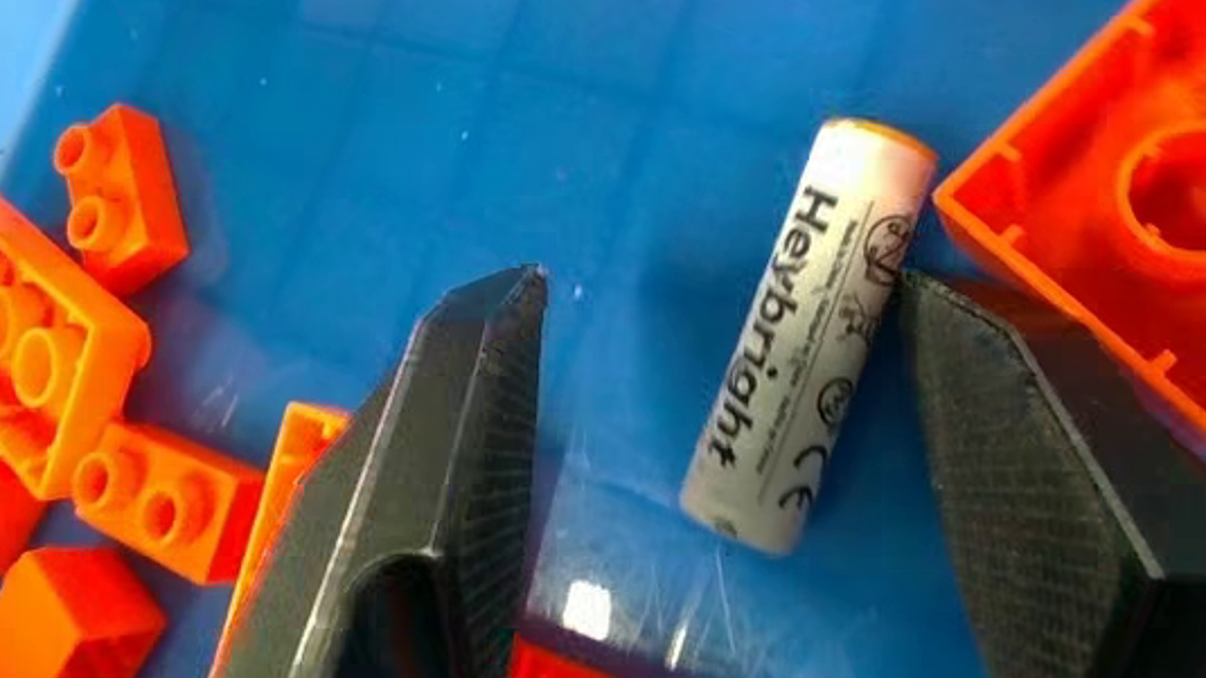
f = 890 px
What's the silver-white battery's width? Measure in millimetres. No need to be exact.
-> 14 millimeters
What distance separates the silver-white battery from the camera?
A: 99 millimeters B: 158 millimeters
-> A
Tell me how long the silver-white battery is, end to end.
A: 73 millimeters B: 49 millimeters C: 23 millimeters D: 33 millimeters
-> B
